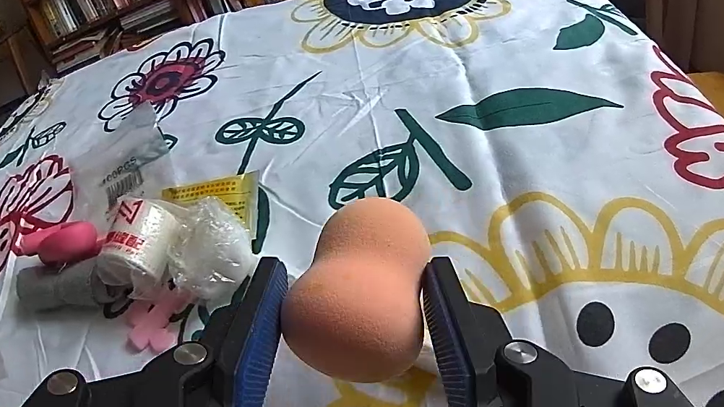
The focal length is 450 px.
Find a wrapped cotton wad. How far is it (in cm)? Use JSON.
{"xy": [212, 259], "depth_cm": 18.8}
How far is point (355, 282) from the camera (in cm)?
10.3
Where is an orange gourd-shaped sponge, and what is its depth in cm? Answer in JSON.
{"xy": [363, 288], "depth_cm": 10.2}
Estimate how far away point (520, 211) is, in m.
0.198
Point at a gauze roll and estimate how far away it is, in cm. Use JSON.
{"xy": [139, 237], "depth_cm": 19.9}
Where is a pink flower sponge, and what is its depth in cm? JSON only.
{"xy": [154, 324], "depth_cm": 19.6}
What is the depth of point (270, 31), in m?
0.421
